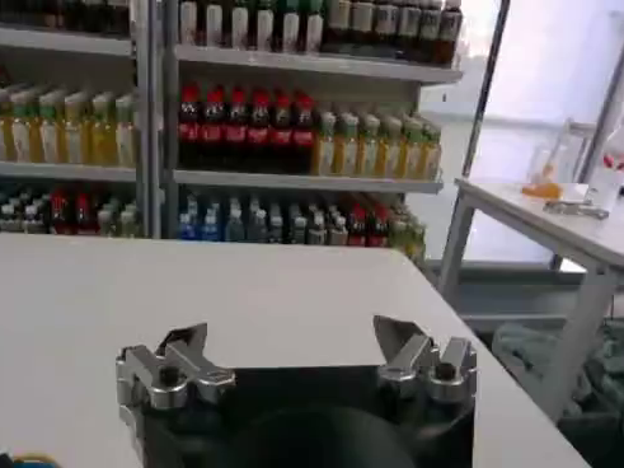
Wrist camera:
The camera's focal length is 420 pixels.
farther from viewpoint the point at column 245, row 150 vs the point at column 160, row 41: the point at column 245, row 150
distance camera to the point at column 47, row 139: 4 ft
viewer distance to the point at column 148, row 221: 4 ft
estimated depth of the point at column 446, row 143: 6 ft
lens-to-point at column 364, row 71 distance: 4 ft
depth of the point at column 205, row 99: 4 ft
